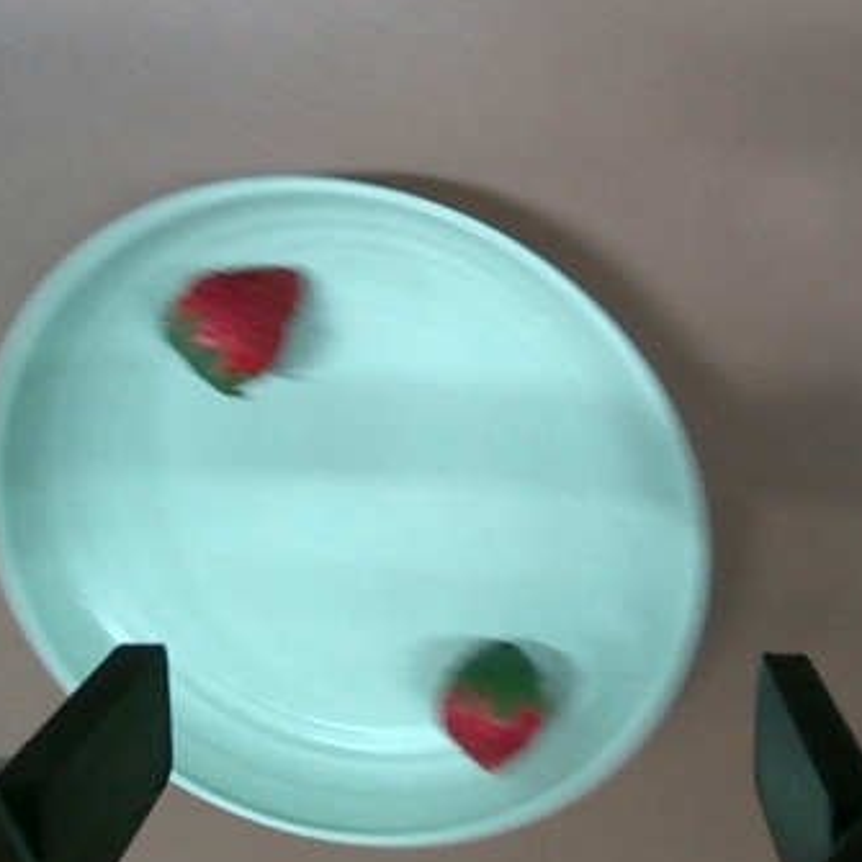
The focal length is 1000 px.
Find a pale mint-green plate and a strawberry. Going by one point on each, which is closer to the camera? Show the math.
Pale mint-green plate: at (459, 469), depth ≈ 27.9 cm
Strawberry: at (230, 315), depth ≈ 24.8 cm
Comparison: 24.8 < 27.9
Closer: strawberry
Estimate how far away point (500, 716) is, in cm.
27.4
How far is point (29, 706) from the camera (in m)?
0.331
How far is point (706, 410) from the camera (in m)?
0.270
